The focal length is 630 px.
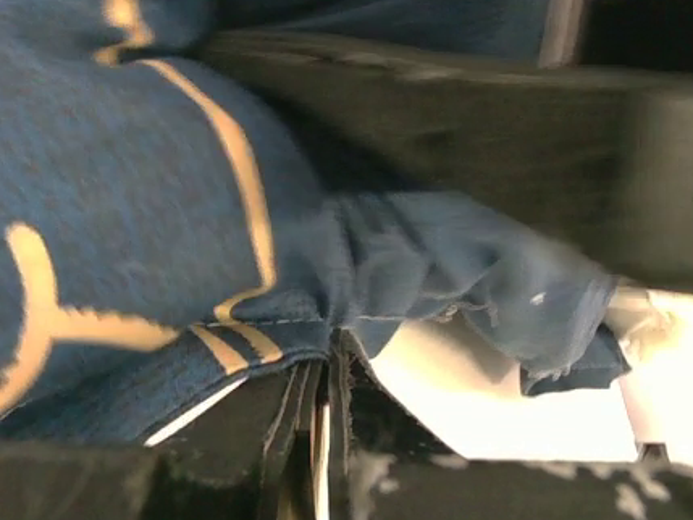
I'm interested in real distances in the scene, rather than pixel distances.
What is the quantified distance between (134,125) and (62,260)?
0.027m

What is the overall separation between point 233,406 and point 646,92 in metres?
0.068

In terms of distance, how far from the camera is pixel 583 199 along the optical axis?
0.076 m

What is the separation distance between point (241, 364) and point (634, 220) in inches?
2.77

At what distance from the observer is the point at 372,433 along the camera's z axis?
8.3 centimetres

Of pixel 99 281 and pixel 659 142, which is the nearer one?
pixel 659 142

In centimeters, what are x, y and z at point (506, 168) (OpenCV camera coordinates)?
(2.2, -1.3, 8.9)

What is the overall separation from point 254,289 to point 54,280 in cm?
3.5

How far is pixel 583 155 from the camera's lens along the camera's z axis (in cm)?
7.6

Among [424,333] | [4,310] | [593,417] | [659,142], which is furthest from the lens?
[593,417]

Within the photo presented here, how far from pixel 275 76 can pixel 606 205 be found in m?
0.069

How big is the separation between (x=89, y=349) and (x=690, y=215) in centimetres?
9.0

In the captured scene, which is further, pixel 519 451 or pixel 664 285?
pixel 519 451

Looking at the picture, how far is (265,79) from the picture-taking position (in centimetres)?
12.0

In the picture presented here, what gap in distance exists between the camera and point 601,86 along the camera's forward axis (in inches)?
2.90

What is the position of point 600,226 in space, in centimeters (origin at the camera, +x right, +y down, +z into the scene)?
(2.9, -0.4, 7.3)

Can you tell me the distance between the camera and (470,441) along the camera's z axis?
1.312ft

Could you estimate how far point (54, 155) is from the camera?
0.106 metres

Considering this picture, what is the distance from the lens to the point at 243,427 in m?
0.085

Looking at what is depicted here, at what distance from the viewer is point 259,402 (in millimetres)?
94

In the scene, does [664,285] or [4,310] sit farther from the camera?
[4,310]

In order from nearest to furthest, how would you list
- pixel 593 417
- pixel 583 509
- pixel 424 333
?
1. pixel 583 509
2. pixel 424 333
3. pixel 593 417

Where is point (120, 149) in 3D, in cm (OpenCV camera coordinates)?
(-3.9, -1.9, 10.9)
